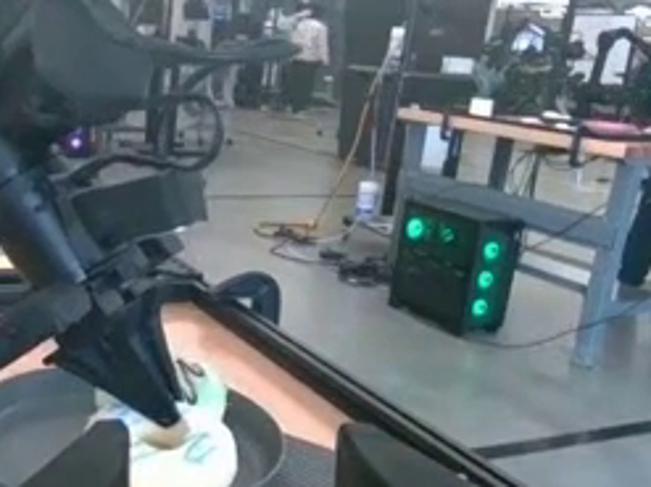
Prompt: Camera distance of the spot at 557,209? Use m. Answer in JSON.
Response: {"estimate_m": 3.51}

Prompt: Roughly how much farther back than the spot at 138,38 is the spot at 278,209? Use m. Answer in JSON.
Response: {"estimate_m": 4.37}

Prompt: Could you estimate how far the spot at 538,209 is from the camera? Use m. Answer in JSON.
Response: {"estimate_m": 3.54}

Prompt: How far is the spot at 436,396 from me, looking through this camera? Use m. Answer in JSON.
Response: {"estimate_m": 3.02}

